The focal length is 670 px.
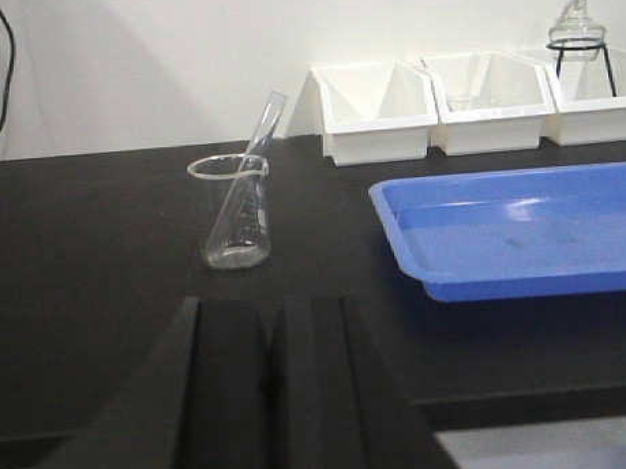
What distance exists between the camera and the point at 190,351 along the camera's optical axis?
10.1cm

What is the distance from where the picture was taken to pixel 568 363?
0.484 meters

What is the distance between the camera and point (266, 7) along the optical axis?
1057mm

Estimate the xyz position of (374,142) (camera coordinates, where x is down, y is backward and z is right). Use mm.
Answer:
(-128, -936, 86)

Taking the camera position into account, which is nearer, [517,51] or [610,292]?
[610,292]

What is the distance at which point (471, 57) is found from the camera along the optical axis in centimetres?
110.8

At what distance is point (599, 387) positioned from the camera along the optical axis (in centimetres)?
45.9

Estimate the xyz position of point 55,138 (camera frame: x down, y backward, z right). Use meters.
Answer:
(-0.161, -1.106, -0.434)

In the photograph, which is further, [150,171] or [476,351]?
[150,171]

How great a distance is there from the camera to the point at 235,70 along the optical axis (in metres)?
1.090

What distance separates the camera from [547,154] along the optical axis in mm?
932

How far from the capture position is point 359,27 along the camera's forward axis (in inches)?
42.61

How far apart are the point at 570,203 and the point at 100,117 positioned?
74.1 centimetres

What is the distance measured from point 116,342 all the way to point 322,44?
2.298ft

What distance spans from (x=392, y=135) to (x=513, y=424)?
0.537 metres

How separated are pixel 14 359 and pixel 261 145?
11.36 inches

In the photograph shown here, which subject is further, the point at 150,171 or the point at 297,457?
the point at 150,171
